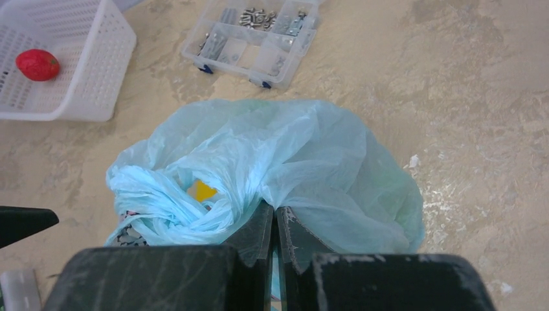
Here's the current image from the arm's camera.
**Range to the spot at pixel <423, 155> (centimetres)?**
33cm

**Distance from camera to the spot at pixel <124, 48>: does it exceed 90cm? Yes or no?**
No

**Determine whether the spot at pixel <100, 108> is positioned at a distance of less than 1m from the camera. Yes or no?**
Yes

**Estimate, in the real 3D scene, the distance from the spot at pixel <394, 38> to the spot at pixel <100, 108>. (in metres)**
0.50m

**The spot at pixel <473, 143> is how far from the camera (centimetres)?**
31cm

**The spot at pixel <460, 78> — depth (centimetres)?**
33cm

